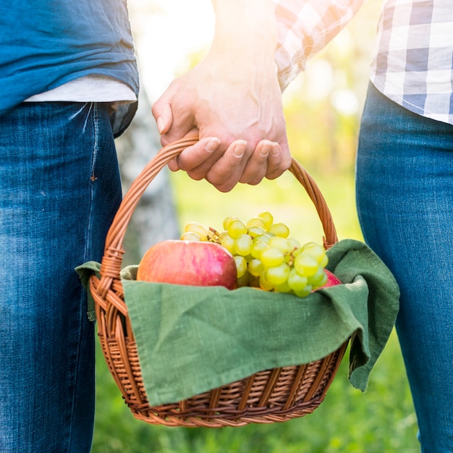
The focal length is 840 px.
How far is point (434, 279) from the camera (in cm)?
77.5
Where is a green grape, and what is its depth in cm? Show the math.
Location: (316, 252)
Edges: (305, 244), (327, 262)
Size in the image = sqrt((327 - 305)**2 + (262 - 244)**2) = 28 px
Actual size ~ 2.4 cm
Distance = focal length * actual size / size in the image = 840 * 2.4 / 28 = 72.0 cm
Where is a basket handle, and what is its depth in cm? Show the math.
Location: (145, 180)
Edges: (113, 221), (317, 187)
Size in the image = sqrt((317 - 113)**2 + (221 - 187)**2) = 207 px
Actual size ~ 17.5 cm
Distance = focal length * actual size / size in the image = 840 * 17.5 / 207 = 71.0 cm
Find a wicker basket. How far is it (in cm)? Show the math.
Location: (226, 399)
Edges: (109, 229), (276, 420)
Size in the image = sqrt((276 - 109)**2 + (420 - 229)**2) = 254 px
Actual size ~ 21.3 cm
Distance = focal length * actual size / size in the image = 840 * 21.3 / 254 = 70.4 cm
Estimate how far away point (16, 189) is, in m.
0.71
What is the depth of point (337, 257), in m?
0.81
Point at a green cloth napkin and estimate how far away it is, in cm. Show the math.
Location: (258, 326)
Edges: (137, 344), (397, 305)
Size in the image = sqrt((397 - 137)**2 + (344 - 305)**2) = 263 px
Actual size ~ 21.2 cm
Distance = focal length * actual size / size in the image = 840 * 21.2 / 263 = 67.7 cm
